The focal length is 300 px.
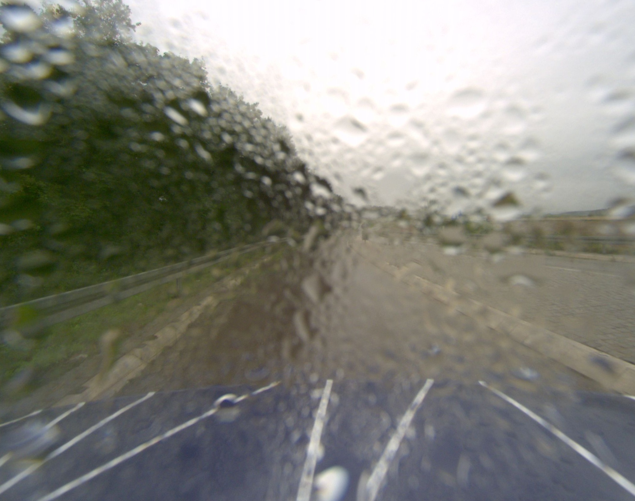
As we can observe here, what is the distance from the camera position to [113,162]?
11603mm

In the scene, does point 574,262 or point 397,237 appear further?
point 397,237

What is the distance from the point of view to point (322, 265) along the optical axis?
12579 mm

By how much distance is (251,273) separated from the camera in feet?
33.3

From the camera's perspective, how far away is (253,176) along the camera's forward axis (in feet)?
75.3

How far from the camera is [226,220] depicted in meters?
16.8

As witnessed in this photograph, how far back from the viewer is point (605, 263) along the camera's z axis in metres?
10.7

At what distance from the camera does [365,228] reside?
2309 centimetres

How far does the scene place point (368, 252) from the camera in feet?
50.6

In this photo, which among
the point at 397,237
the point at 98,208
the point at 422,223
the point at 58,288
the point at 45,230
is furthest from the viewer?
the point at 422,223

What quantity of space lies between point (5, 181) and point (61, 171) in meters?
5.23

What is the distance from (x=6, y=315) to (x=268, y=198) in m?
25.0

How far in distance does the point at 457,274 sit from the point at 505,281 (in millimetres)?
1279

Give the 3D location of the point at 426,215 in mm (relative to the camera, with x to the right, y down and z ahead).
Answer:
(14749, -4807, 39130)

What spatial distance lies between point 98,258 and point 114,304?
846 centimetres

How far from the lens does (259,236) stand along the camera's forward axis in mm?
30421

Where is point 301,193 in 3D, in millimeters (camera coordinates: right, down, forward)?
(-1937, -7208, 37412)

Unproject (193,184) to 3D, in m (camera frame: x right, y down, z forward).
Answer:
(-6.72, -3.63, 16.30)

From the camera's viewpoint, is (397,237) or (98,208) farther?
(397,237)

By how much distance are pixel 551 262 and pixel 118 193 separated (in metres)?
18.4

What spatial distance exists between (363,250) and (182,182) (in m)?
10.0

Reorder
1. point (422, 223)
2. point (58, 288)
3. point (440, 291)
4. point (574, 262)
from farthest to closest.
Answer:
point (422, 223)
point (574, 262)
point (58, 288)
point (440, 291)

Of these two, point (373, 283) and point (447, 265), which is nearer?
point (373, 283)
